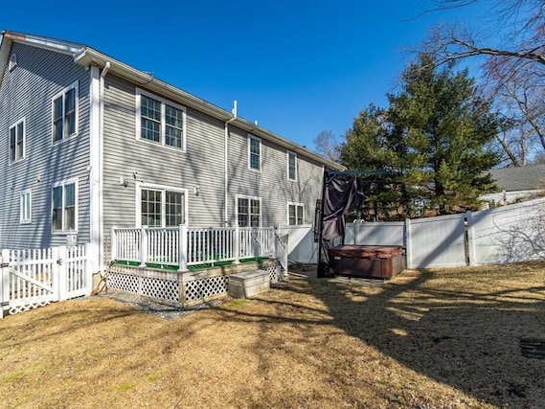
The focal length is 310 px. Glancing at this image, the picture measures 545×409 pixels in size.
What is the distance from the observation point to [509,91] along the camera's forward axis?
11946mm

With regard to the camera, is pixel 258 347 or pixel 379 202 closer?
pixel 258 347

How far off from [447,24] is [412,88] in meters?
8.28

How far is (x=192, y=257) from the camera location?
6.89 metres

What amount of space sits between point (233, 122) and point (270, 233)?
16.2 feet

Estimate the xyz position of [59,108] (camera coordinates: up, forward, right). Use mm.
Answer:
(2818, 8950, -6265)

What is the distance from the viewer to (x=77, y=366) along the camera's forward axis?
12.4 feet

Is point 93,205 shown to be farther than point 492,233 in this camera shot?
No

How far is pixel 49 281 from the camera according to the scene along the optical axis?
668 cm

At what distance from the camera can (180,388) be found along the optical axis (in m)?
3.20

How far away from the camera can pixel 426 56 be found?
9.28 m

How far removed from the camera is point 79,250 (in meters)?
7.22

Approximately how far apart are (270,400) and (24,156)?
466 inches

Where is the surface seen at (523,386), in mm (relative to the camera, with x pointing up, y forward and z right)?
(-1759, 3100, 2420)

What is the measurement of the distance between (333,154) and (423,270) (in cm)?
3130

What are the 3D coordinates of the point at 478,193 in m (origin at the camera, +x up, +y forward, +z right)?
(0.51, 15.58, 10.03)

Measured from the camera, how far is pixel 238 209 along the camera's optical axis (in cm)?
1229

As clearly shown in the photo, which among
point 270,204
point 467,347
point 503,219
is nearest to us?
point 467,347

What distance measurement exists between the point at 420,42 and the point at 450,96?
337 inches

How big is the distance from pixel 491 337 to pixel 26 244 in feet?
40.8

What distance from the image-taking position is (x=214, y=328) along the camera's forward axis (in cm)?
509

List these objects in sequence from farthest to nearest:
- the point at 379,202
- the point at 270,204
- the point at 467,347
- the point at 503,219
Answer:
the point at 379,202, the point at 270,204, the point at 503,219, the point at 467,347

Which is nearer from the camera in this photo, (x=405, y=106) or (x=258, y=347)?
(x=258, y=347)
